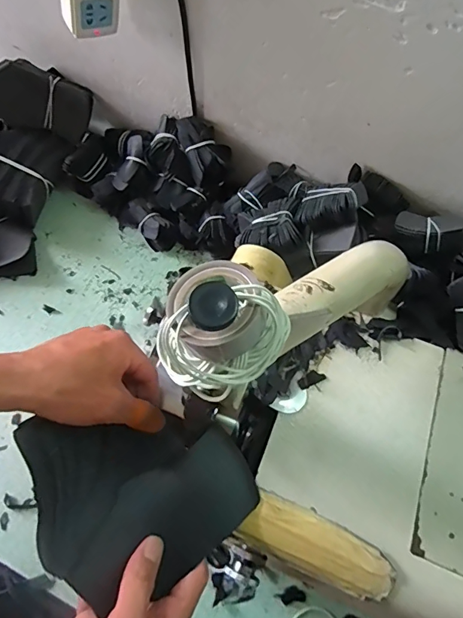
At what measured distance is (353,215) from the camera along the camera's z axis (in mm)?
451

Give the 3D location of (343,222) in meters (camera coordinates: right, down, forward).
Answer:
(0.127, -0.100, 0.461)

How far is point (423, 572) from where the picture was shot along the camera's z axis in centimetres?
34.6

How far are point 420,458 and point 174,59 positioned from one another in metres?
0.503

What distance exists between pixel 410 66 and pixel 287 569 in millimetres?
514

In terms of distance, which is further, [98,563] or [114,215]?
[114,215]

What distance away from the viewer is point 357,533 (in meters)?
0.357

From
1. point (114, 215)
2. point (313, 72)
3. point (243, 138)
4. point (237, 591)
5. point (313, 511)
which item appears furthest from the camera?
point (114, 215)

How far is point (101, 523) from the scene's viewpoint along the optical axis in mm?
327

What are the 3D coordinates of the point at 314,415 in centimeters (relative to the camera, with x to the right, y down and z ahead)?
(7.6, 9.2, 39.0)

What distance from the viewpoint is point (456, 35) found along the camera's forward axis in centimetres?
32.2

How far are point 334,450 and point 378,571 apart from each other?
8.8 centimetres

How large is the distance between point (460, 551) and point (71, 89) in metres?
0.680

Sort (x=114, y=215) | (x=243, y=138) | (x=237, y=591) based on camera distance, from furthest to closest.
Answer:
(x=114, y=215), (x=243, y=138), (x=237, y=591)

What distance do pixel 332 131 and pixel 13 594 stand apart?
59.7cm

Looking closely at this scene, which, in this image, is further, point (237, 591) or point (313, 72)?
point (237, 591)

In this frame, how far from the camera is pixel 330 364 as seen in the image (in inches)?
15.97

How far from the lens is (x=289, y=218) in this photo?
47.0 centimetres

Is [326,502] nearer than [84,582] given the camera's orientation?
No

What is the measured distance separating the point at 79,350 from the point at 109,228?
1.116 ft

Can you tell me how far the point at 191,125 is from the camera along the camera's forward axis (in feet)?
1.762

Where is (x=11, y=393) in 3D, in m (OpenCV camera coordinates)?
(-0.148, 0.054, 0.299)

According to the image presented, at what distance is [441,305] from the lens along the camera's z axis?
1.390 feet
